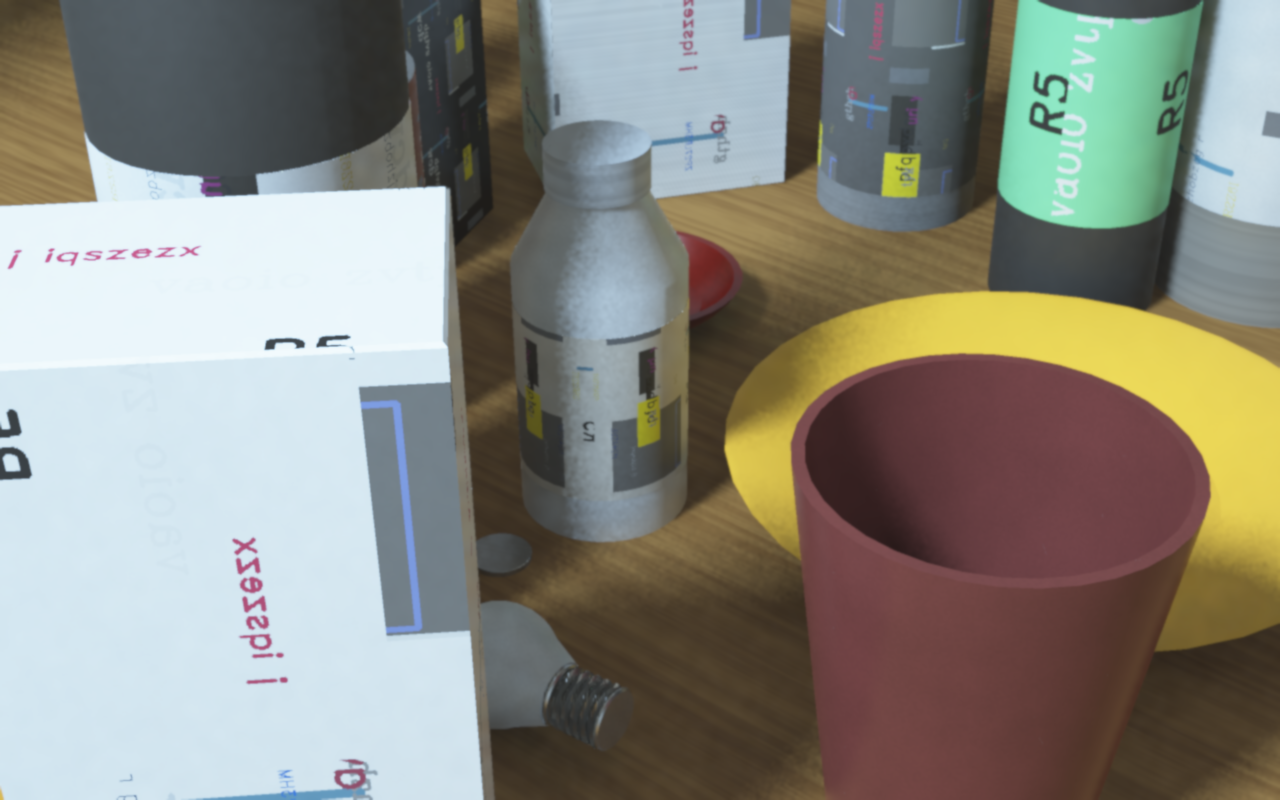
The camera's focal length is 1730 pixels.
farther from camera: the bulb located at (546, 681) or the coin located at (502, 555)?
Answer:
From the camera's viewpoint, the farther of the bulb located at (546, 681) and the coin located at (502, 555) is the coin.
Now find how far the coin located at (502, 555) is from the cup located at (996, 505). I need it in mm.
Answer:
Between the cup located at (996, 505) and the coin located at (502, 555), the distance is 158 mm.
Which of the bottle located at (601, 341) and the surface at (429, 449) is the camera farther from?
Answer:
Comparing the surface at (429, 449) and the bottle located at (601, 341), the more distant object is the bottle located at (601, 341).
